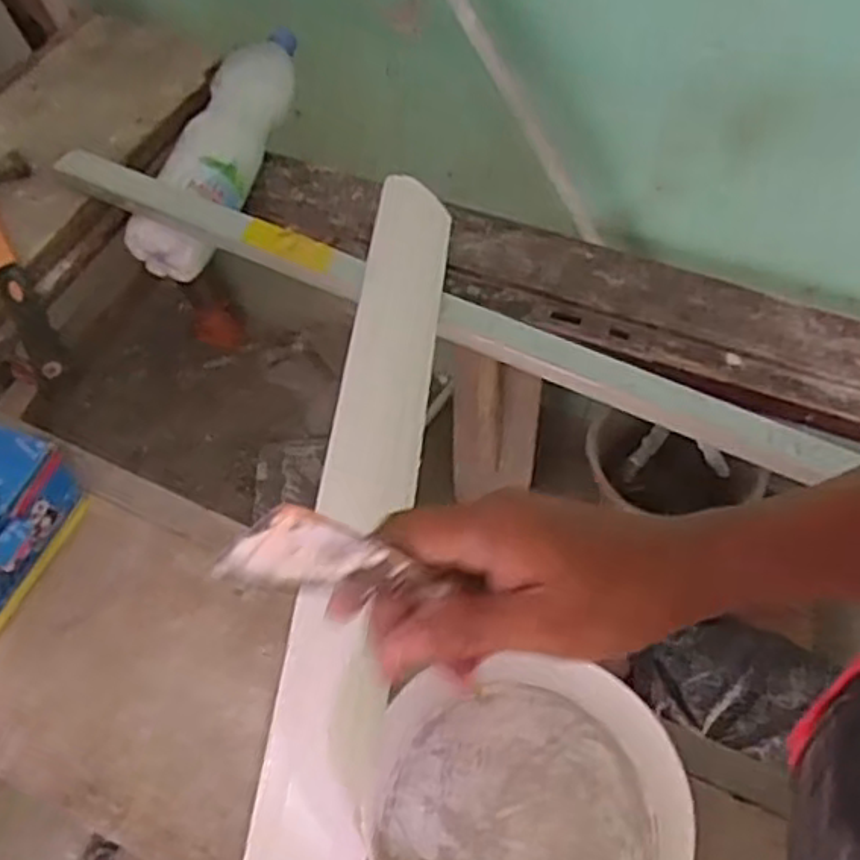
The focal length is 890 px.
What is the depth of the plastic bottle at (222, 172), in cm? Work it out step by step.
Edge pixels: (292, 32), (151, 273)
Real size ≈ 30.7 cm
Size in the image = √((292 - 151)² + (273 - 32)²) = 279 px
Depth = focal length × real size / size in the image = 890 × 30.7 / 279 = 97.9 cm
